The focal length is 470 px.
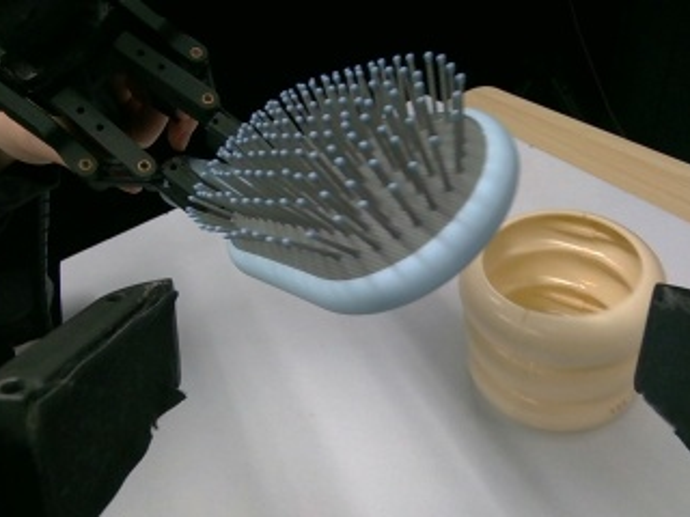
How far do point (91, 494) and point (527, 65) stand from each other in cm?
156.7

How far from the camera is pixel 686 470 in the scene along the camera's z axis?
0.796 ft

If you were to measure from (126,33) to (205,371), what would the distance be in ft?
0.830

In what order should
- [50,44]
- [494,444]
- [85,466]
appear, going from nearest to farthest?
1. [85,466]
2. [50,44]
3. [494,444]

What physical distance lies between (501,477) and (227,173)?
222 mm

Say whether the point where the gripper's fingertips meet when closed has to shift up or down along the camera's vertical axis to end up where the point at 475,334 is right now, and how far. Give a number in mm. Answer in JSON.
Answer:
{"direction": "down", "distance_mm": 37}

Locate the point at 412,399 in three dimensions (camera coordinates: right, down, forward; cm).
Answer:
(4.6, 9.5, 31.3)

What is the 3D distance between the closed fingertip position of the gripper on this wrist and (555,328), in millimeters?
136

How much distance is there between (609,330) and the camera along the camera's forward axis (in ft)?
0.690

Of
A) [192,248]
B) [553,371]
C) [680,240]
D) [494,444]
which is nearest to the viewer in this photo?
[553,371]

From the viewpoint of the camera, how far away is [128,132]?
247 millimetres

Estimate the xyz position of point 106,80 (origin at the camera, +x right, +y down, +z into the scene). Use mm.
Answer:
(-112, -84, 223)

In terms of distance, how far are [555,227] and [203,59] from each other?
21.1 cm

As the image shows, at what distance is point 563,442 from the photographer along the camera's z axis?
10.56 inches

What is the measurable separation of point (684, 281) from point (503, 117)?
0.332 meters

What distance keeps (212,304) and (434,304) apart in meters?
0.202

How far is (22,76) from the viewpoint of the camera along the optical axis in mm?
191

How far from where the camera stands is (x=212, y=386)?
1.195ft

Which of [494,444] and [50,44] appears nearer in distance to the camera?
[50,44]

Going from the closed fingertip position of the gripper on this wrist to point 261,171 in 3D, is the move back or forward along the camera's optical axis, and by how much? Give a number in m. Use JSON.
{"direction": "forward", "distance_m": 0.062}

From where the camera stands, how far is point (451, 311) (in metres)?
0.358

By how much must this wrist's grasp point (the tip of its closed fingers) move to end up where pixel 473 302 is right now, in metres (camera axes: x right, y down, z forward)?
(0.055, 0.017, 0.131)

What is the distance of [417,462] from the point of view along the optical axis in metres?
0.282

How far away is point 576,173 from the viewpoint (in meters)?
0.442

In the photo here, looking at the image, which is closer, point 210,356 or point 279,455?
point 279,455

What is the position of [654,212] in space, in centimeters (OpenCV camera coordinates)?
(25.9, -3.9, 38.1)

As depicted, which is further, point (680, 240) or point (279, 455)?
point (680, 240)
